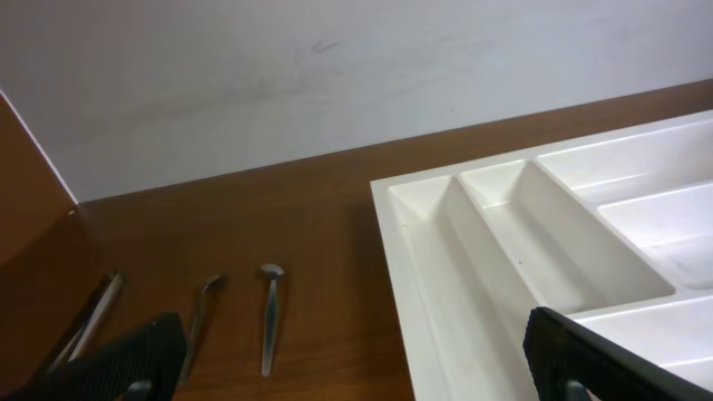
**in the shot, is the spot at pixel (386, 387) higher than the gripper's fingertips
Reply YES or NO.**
NO

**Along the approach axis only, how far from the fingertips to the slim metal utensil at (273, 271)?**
approx. 24.5 cm

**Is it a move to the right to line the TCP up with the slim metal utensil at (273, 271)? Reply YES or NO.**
NO

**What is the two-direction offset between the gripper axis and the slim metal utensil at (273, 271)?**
left by 9.1 cm, down by 16.6 cm

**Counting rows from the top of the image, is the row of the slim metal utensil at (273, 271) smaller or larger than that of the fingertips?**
smaller

